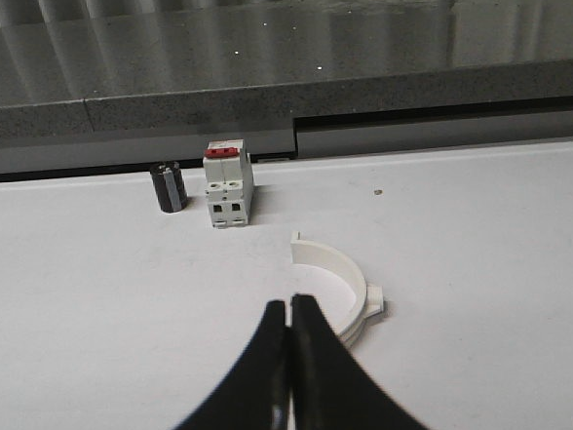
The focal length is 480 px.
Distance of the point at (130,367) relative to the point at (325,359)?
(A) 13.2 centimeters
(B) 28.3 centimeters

(B) 28.3 centimeters

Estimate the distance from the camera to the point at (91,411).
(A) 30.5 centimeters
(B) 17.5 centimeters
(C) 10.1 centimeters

(A) 30.5 centimeters

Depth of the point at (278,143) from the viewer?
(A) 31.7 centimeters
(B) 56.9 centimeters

(B) 56.9 centimeters

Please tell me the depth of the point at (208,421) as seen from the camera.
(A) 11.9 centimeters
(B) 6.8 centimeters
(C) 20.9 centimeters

(B) 6.8 centimeters

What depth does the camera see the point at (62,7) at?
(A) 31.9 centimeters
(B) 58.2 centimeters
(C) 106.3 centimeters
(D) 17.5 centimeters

(C) 106.3 centimeters

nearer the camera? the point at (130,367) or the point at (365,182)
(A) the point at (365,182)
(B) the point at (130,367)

(B) the point at (130,367)

